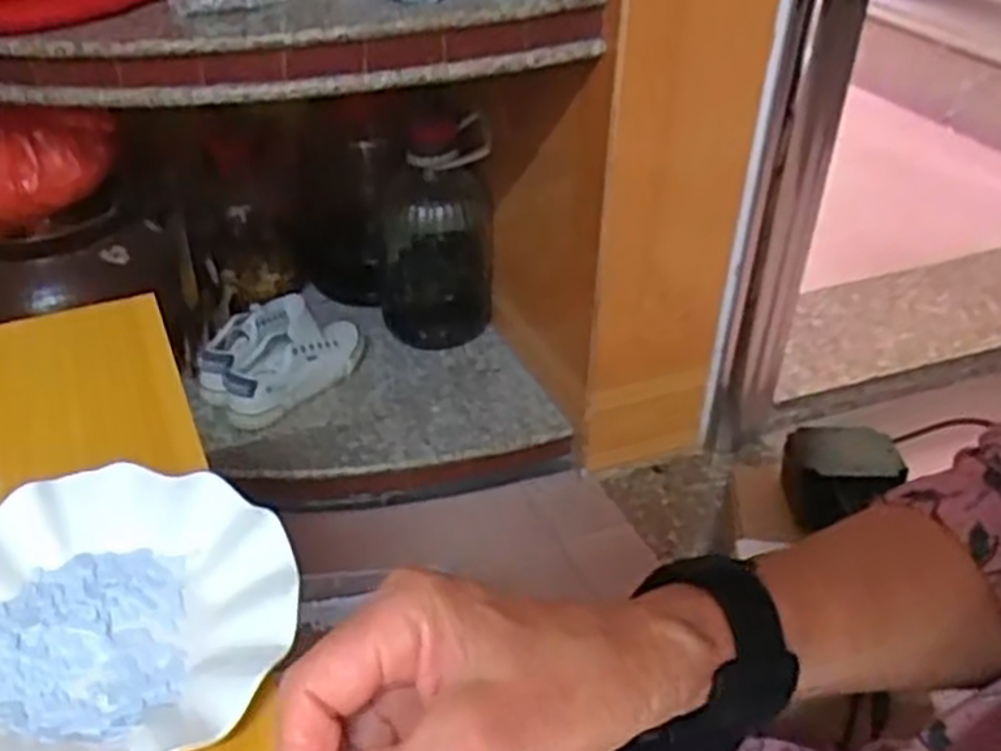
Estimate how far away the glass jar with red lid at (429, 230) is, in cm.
136.4
